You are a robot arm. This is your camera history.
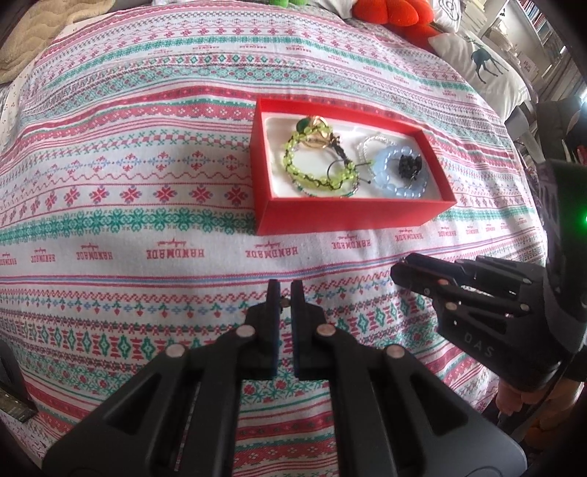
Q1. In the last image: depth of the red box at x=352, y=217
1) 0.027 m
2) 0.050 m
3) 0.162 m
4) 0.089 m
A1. 3

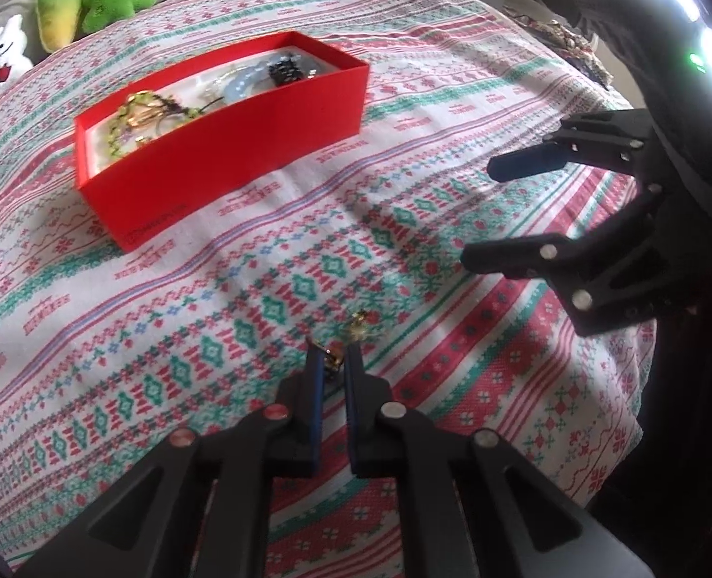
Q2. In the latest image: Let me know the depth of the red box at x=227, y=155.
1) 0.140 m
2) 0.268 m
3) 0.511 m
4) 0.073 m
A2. 1

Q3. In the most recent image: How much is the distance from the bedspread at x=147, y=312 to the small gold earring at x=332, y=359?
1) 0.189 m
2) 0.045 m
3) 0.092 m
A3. 3

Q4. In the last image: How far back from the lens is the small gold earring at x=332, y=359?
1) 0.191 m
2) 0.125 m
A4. 2

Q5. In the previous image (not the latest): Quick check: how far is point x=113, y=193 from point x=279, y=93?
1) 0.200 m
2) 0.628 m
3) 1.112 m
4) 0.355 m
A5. 1

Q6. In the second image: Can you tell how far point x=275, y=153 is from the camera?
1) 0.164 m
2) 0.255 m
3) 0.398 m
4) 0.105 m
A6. 1

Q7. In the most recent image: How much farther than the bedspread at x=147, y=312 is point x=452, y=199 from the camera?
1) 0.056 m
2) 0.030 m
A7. 1

